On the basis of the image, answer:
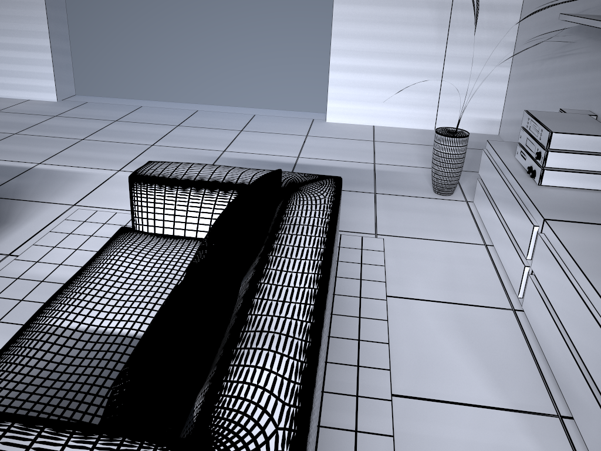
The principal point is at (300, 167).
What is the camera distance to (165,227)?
219 centimetres

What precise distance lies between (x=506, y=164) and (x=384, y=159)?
1446 millimetres

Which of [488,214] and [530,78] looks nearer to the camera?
[488,214]

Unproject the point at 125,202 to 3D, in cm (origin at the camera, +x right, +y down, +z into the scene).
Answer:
(-108, 21, 319)

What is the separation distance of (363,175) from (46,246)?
84.0 inches

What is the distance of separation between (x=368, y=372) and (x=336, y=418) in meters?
0.26

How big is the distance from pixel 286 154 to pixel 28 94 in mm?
3117

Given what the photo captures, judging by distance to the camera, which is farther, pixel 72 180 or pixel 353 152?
pixel 353 152

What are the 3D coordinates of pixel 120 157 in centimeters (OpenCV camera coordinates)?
(-137, -8, 394)

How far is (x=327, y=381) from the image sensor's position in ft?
6.05

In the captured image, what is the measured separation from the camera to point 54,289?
2.29 meters

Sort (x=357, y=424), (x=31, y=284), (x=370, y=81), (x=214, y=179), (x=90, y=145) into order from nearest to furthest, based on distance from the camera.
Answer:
(x=357, y=424) < (x=214, y=179) < (x=31, y=284) < (x=90, y=145) < (x=370, y=81)

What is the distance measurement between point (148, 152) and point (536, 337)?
304 centimetres

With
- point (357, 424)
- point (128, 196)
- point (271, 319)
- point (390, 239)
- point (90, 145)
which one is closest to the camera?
point (271, 319)

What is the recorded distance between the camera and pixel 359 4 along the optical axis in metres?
4.74

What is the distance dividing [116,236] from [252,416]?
52.8 inches

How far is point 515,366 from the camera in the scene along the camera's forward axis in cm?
197

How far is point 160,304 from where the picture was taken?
68.1 inches

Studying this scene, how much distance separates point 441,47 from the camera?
15.7 ft

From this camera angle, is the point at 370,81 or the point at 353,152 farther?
the point at 370,81

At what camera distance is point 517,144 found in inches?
113

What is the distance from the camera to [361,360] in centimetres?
195

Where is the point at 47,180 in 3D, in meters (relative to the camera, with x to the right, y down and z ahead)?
(-1.69, 0.08, 3.45)
